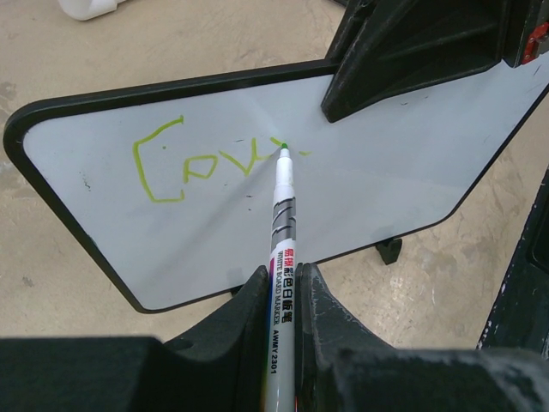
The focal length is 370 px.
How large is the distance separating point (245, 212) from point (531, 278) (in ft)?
1.111

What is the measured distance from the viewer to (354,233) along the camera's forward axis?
307 mm

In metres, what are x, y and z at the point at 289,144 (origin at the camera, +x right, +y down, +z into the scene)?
(0.008, -0.031, 0.189)

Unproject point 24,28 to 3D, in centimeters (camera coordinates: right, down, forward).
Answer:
(-25.2, -17.9, 39.6)

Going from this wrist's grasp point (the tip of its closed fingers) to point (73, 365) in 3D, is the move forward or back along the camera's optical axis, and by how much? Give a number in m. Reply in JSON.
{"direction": "back", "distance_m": 0.114}

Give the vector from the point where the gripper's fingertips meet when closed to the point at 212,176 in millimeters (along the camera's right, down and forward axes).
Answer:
(-37, -41, 42)

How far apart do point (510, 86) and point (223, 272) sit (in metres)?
0.229

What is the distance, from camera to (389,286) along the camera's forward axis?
0.354 m

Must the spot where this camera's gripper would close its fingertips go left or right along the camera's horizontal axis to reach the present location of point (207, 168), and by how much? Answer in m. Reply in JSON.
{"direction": "left", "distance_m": 0.039}

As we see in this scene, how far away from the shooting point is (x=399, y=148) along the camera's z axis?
0.222 m

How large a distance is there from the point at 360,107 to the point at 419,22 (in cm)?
4.4

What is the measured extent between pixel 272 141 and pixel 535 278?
35.9 centimetres

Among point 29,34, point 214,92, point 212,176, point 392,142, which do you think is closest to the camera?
point 214,92

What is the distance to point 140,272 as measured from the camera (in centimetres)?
24.1

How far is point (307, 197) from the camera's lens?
23.6 cm

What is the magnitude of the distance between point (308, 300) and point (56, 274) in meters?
0.294

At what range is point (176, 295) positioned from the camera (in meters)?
0.286

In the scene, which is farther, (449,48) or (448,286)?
(448,286)

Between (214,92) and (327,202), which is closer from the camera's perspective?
(214,92)

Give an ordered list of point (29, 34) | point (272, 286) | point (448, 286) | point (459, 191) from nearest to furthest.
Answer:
point (272, 286)
point (459, 191)
point (448, 286)
point (29, 34)

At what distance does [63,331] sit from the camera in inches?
12.12

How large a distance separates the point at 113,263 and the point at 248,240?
0.271 ft

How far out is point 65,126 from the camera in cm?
14.2

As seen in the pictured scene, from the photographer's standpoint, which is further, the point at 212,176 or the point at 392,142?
the point at 392,142

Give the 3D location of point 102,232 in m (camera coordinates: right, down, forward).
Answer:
(-0.088, 0.014, 0.198)

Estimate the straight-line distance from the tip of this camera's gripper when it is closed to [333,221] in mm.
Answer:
133

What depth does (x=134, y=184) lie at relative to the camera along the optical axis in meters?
0.177
